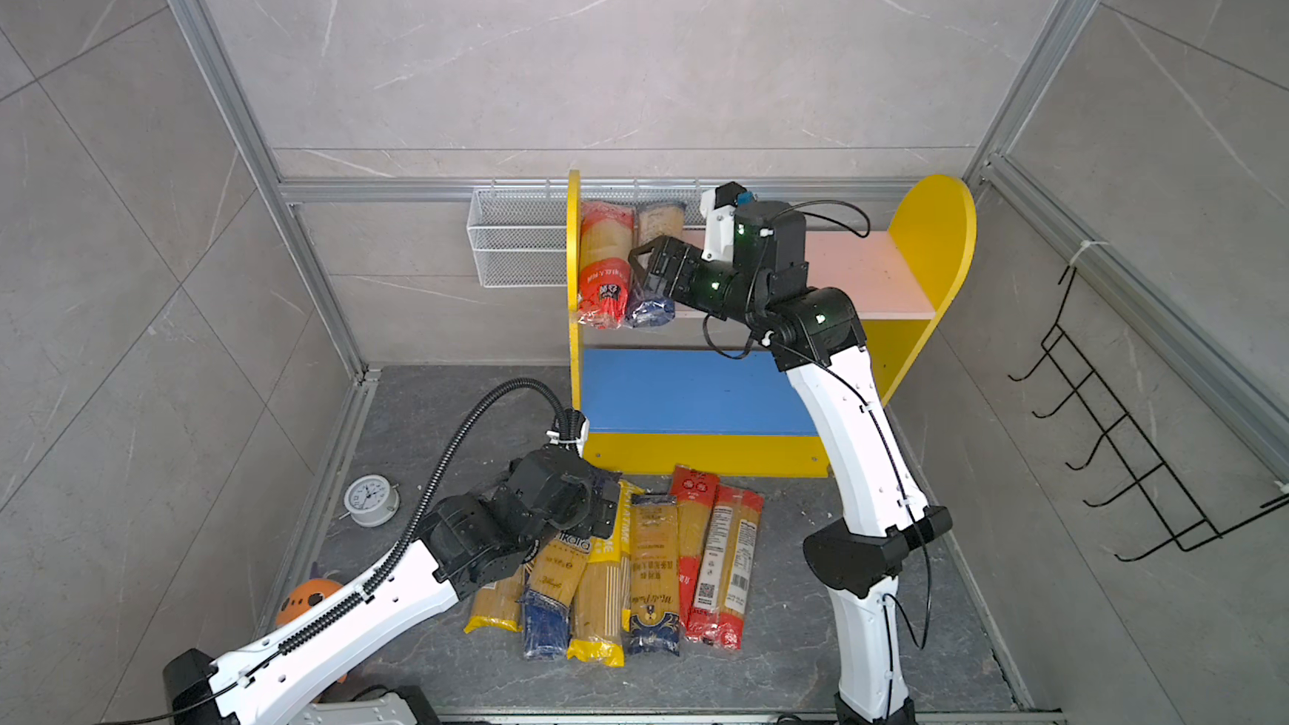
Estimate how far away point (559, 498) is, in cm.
51.9
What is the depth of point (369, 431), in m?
1.118
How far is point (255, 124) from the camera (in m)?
0.854
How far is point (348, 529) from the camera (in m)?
0.974
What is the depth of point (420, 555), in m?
0.467
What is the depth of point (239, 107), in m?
0.818
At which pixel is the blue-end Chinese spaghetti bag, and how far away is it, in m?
(656, 535), 0.919 m
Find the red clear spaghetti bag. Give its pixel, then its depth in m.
(607, 230), 0.802 m
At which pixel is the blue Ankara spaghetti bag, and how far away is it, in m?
(560, 561), 0.847 m
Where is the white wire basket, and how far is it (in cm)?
(503, 223), 99.9 cm
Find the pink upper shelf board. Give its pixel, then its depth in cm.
(872, 266), 79.9 cm
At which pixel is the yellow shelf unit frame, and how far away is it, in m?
(950, 224), 0.674 m
